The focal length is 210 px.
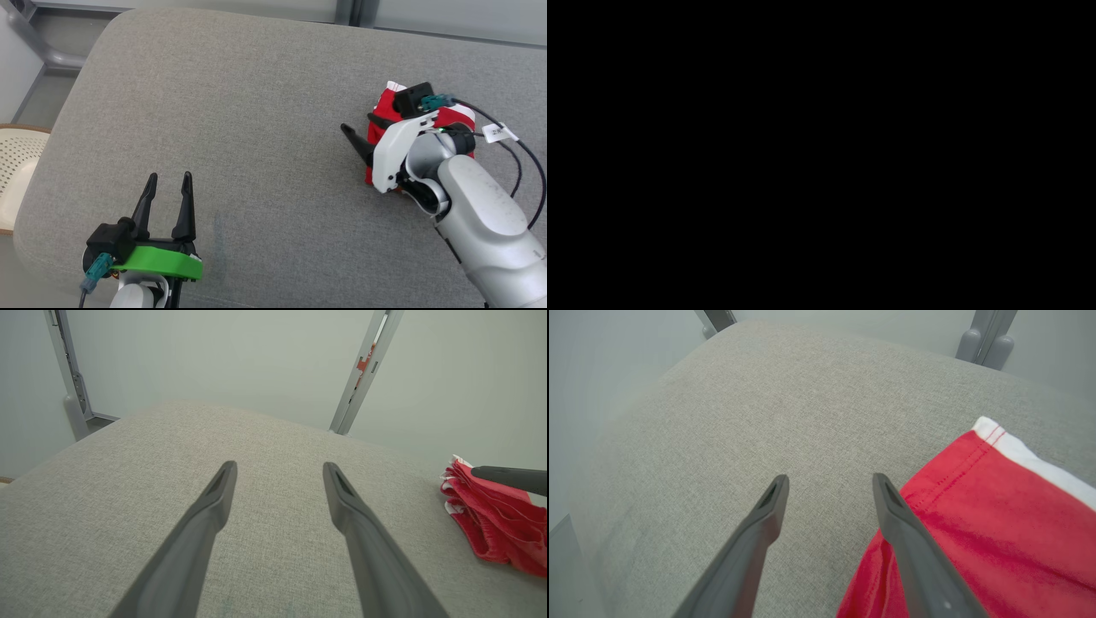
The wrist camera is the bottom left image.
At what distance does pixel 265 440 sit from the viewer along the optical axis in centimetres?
35.1

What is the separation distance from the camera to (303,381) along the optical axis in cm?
70.1

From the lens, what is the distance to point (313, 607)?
16.8cm

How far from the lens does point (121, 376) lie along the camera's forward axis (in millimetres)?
764

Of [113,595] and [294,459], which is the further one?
[294,459]

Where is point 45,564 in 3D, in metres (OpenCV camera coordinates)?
(-0.182, 0.085, 0.155)

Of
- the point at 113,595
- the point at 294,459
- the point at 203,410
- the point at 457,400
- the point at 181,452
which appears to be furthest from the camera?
the point at 457,400

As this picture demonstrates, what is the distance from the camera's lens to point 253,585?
173 millimetres

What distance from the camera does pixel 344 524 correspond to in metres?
0.078

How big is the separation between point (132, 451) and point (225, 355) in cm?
52.4

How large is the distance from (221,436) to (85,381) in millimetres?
838

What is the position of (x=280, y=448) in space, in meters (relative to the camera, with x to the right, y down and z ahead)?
(0.011, -0.015, 0.341)

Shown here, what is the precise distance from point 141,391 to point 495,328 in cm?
117.2

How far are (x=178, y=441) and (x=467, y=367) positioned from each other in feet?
2.750

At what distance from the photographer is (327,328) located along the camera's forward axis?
0.611 metres

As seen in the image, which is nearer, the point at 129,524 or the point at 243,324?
the point at 129,524

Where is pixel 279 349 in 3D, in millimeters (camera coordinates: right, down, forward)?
(19, -342, 657)

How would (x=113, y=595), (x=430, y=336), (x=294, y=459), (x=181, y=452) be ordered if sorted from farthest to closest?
(x=430, y=336)
(x=294, y=459)
(x=181, y=452)
(x=113, y=595)

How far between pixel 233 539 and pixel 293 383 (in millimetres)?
615

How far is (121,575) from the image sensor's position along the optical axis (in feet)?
0.525

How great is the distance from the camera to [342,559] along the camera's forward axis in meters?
0.203

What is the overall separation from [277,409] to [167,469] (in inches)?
22.07

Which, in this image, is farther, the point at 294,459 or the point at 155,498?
the point at 294,459
